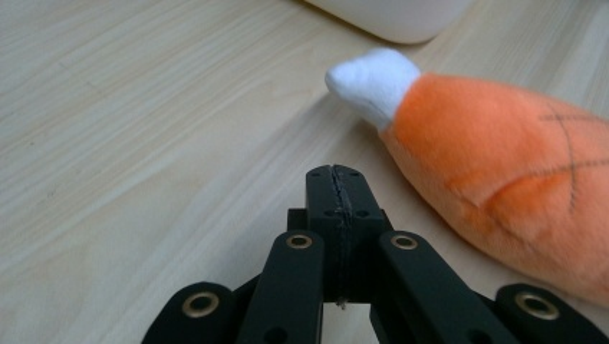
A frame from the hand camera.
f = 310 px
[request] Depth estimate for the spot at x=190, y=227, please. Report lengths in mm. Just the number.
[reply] 138
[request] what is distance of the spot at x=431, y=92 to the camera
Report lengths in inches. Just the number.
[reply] 5.0
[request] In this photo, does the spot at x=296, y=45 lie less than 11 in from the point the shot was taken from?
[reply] yes
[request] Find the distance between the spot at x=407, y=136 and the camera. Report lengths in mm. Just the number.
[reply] 129
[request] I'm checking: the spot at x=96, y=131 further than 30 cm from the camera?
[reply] no
